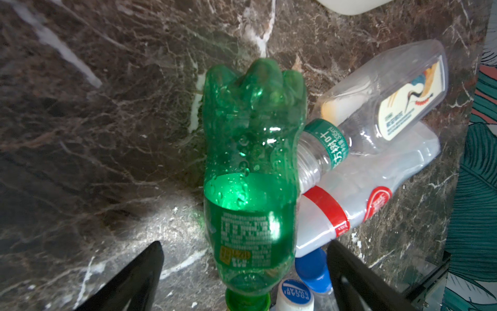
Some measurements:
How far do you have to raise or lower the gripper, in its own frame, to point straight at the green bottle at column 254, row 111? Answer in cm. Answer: 6.5 up
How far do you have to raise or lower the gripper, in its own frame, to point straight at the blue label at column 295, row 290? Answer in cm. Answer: 8.1 down
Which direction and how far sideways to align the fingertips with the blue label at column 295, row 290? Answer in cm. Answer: 4.6 right
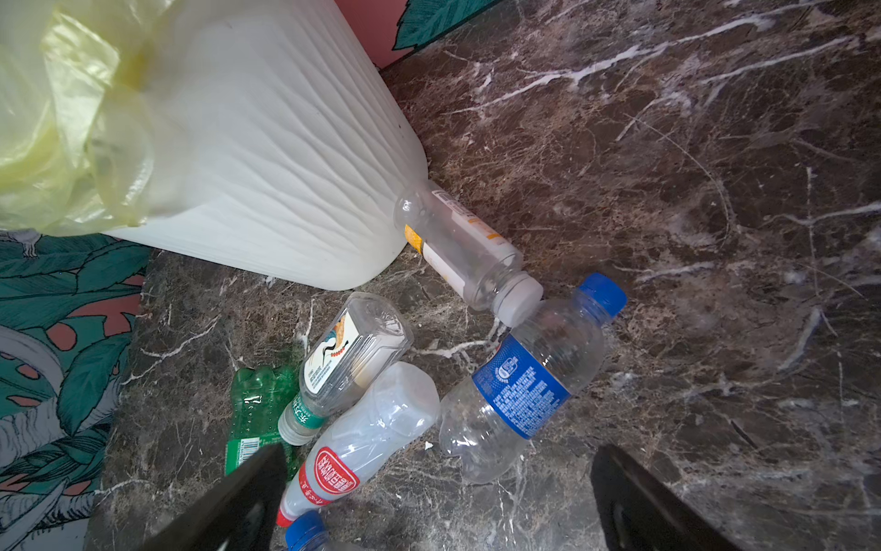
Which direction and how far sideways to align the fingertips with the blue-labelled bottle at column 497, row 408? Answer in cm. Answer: 4.1 right
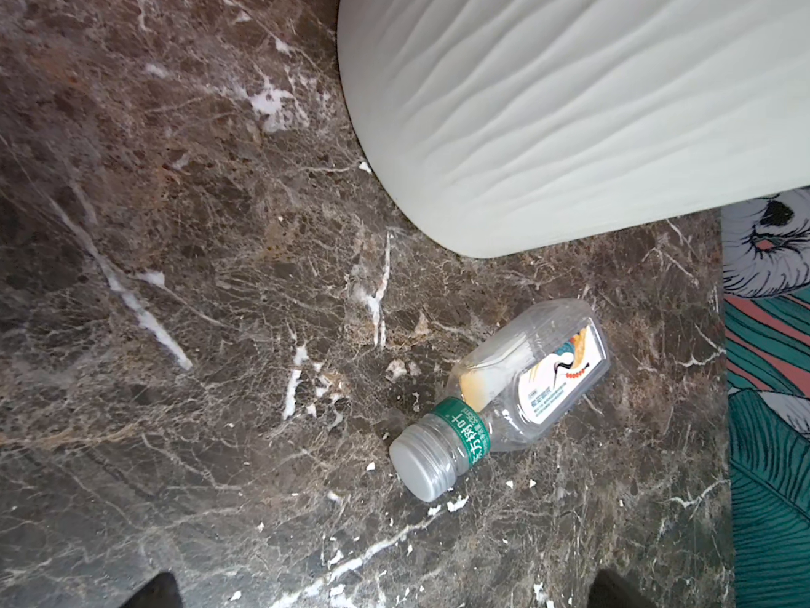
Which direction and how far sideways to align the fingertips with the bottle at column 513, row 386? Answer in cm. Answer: 8.2 right
